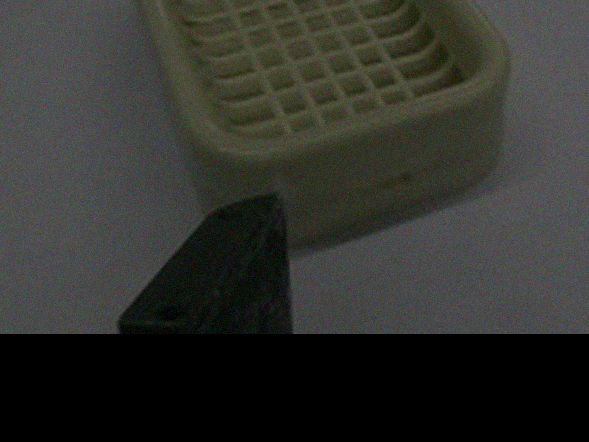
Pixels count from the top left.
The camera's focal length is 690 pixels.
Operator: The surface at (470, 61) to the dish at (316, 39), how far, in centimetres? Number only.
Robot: 4.9
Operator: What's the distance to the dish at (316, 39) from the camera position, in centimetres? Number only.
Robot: 20.5
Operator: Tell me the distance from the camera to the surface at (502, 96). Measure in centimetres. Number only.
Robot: 16.5
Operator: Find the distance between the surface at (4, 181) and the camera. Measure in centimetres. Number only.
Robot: 20.1
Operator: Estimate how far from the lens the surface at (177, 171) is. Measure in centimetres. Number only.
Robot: 19.8
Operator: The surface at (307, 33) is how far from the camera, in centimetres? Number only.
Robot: 20.6
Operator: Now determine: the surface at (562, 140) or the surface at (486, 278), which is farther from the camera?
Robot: surface at (562, 140)
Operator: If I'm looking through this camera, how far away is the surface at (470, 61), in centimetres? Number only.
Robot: 17.9
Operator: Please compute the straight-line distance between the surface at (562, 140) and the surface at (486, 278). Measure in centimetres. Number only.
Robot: 5.4
